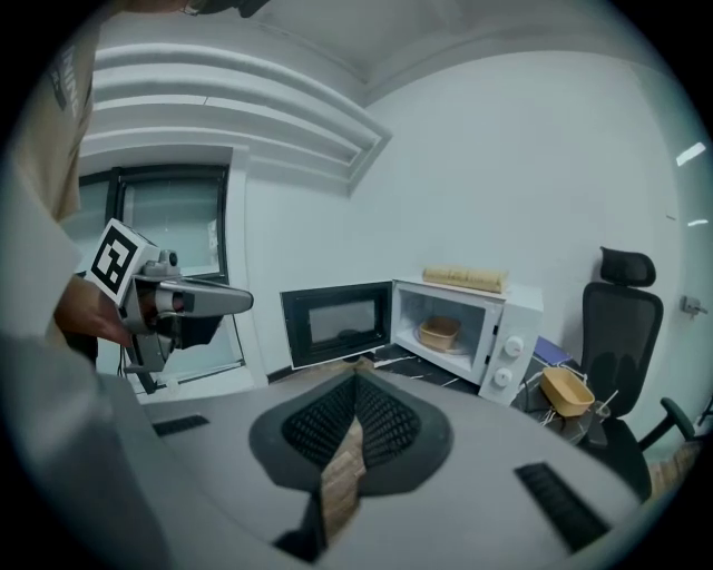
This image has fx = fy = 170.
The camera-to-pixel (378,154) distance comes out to 118 cm.
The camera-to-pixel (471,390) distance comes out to 35 cm.
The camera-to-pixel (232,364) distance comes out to 122 cm.
